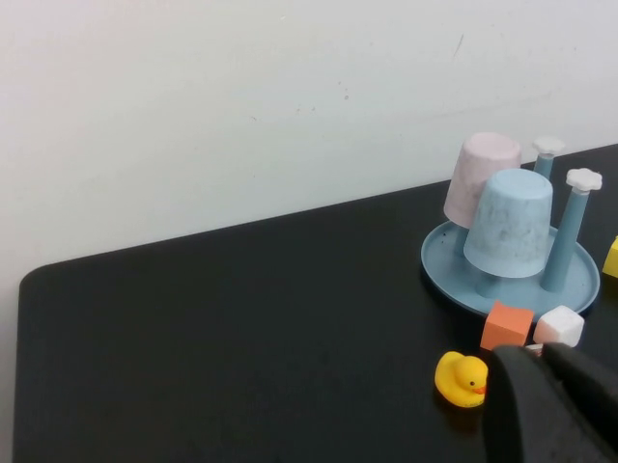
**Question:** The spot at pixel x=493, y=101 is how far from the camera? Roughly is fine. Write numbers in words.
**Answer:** eighty centimetres

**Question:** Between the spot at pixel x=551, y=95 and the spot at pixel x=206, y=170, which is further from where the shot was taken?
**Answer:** the spot at pixel x=551, y=95

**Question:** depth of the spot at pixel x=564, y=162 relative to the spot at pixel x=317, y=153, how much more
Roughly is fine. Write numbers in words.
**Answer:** sixteen centimetres

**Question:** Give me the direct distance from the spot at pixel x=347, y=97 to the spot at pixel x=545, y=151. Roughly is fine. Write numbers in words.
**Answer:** twenty-three centimetres

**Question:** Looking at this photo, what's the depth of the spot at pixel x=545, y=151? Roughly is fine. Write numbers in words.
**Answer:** sixty-two centimetres

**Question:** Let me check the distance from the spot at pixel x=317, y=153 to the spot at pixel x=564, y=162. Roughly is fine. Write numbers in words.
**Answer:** forty centimetres

